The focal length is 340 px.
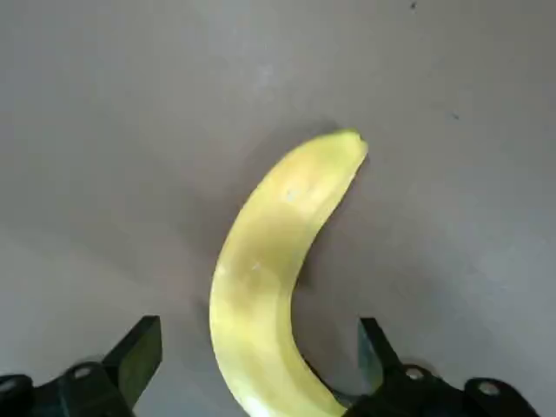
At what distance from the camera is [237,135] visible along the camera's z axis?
175mm

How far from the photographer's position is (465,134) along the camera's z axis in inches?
6.62

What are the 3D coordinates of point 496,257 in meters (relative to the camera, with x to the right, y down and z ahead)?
(0.116, 0.024, 0.179)

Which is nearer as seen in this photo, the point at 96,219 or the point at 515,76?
the point at 515,76

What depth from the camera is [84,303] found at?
0.198m

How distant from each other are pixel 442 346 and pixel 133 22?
0.786 ft

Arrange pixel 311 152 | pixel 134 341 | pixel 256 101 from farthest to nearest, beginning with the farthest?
pixel 256 101 → pixel 311 152 → pixel 134 341

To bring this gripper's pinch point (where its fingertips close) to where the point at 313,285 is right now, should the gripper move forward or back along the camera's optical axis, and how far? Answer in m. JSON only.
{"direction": "forward", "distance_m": 0.032}

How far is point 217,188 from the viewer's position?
0.592 feet

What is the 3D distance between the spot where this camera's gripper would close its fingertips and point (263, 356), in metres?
0.022

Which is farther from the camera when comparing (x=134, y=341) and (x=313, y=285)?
(x=313, y=285)

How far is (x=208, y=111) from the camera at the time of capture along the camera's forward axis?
173 mm

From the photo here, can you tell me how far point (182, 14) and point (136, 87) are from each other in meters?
0.043

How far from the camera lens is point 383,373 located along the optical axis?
104mm

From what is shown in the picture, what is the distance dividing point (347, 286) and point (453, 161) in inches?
3.36

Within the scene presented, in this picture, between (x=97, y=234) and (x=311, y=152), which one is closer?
(x=311, y=152)

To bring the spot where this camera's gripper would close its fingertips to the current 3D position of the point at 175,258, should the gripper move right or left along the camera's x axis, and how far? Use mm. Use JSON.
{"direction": "left", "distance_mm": 50}

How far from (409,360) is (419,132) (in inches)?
5.03

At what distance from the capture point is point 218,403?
0.206 meters

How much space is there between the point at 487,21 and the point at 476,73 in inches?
0.92

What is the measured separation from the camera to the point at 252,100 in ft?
0.561

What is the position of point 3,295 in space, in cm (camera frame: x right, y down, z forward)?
(-16.5, 5.0, 20.0)

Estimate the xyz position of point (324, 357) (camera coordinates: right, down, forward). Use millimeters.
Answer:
(26, 84, 196)

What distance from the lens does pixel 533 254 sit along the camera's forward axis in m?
0.177

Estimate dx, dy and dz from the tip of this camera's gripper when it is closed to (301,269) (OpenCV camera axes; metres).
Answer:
(0.020, -0.019, 0.030)

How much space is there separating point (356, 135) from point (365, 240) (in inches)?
2.31

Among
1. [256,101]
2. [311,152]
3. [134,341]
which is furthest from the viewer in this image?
[256,101]
